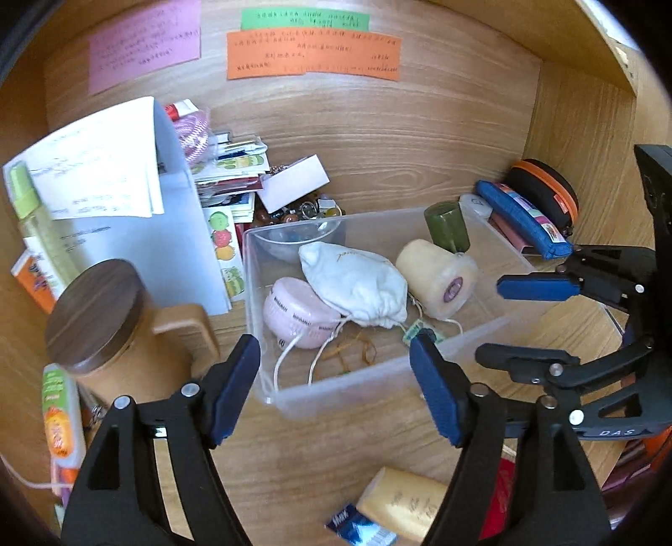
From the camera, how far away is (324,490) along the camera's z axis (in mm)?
134

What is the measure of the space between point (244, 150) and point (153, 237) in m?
0.114

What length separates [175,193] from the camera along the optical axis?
158 millimetres

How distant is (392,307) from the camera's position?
0.665 feet

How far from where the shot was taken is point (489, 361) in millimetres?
118

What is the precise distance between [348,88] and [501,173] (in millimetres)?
348

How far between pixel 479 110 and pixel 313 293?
387mm

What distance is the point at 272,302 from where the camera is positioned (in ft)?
0.621

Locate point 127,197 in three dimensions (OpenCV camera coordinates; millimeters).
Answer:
(-122, -43, 109)

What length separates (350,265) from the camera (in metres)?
0.216

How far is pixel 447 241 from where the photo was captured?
0.817 ft

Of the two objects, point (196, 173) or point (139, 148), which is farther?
point (196, 173)

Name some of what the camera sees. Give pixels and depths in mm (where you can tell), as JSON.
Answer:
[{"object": "round pink case", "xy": [293, 311], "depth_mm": 181}, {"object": "see-through plastic bin", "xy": [458, 348]}, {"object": "wooden desk", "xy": [336, 454], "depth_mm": 156}, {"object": "yellow packet", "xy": [402, 504]}, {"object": "drawstring", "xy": [357, 285], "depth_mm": 201}]

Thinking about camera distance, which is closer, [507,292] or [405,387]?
[507,292]

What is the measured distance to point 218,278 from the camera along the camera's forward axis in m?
0.226

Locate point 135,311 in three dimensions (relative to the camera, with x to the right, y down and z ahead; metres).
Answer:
(-0.111, 0.022, 0.109)

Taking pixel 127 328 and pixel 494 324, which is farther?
pixel 494 324
